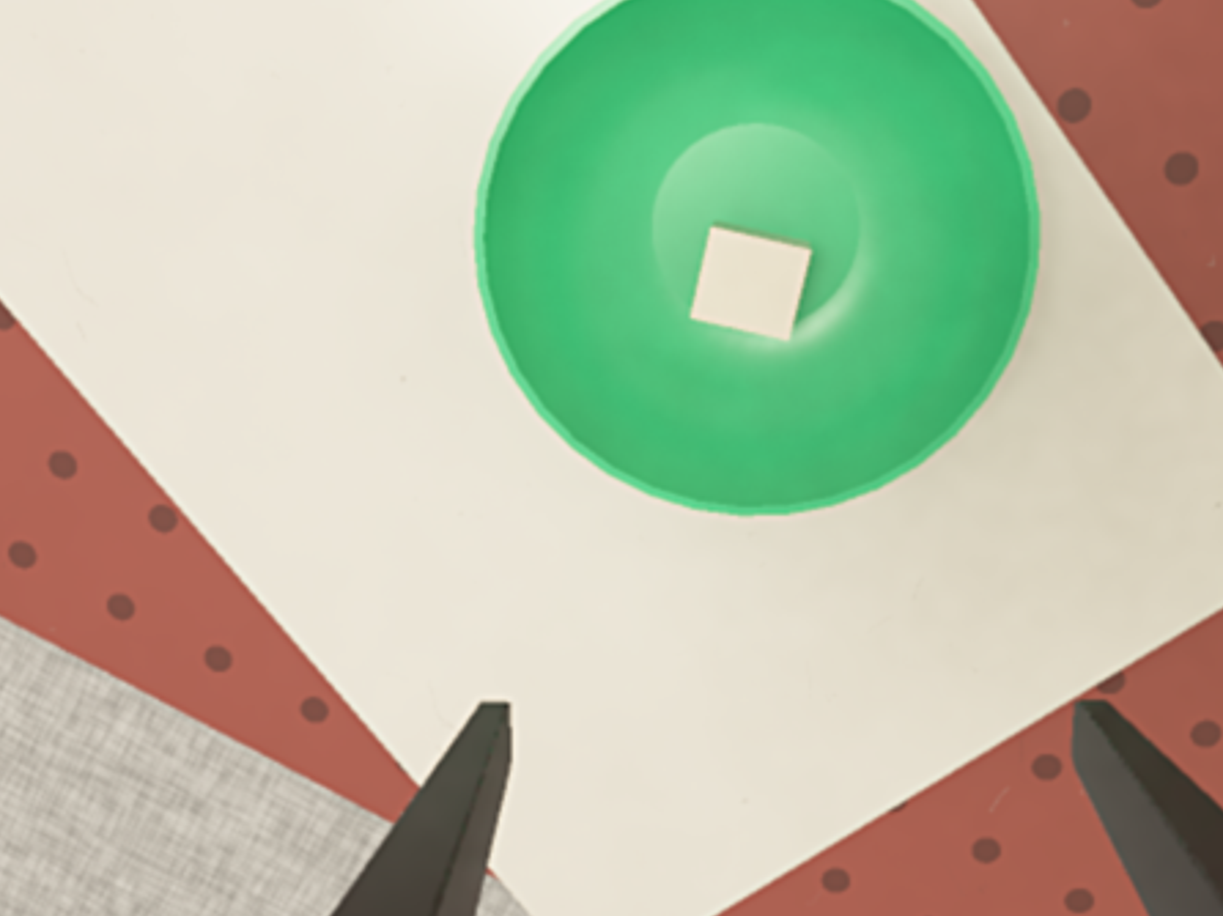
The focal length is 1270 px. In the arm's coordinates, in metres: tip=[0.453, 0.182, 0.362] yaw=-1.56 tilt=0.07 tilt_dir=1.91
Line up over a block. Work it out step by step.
Block: pixel (749, 281)
Going straight down, the gripper lands at: (783, 277)
Error right in the image: about -0.010 m
Error up in the image: about -0.001 m
Image right, in the arm's axes = (cos(yaw), sin(yaw)) = (cos(-1.56), sin(-1.56)) = (0.011, -1.000)
Image up, in the arm's axes = (-sin(yaw), cos(yaw)) = (1.000, 0.011)
Move = error right * image right + error up * image up = -0.010 * (0.011, -1.000) + (-0.001) * (1.000, 0.011) = (-0.001, 0.010) m
Target = tip + move = (0.453, 0.182) + (-0.001, 0.010) = (0.452, 0.192) m
Length of the move = sqrt((-0.001)^2 + 0.010^2) = 0.010 m
Lined up before the move (within 0.02 m)? 0.010 < 0.02, so yes
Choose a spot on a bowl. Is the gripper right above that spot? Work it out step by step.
Bowl: pixel (780, 149)
Going straight down, the gripper lands at: (783, 277)
Error right in the image: about -0.002 m
Error up in the image: about 0.038 m
Image right, in the arm's axes = (cos(yaw), sin(yaw)) = (cos(-1.56), sin(-1.56)) = (0.011, -1.000)
Image up, in the arm's axes = (-sin(yaw), cos(yaw)) = (1.000, 0.011)
Move = error right * image right + error up * image up = -0.002 * (0.011, -1.000) + 0.038 * (1.000, 0.011) = (0.038, 0.002) m
Target = tip + move = (0.453, 0.182) + (0.038, 0.002) = (0.491, 0.184) m
Length of the move = sqrt(0.038^2 + 0.002^2) = 0.038 m
Lined up (within 0.02 m)? 0.038 >= 0.02, so no
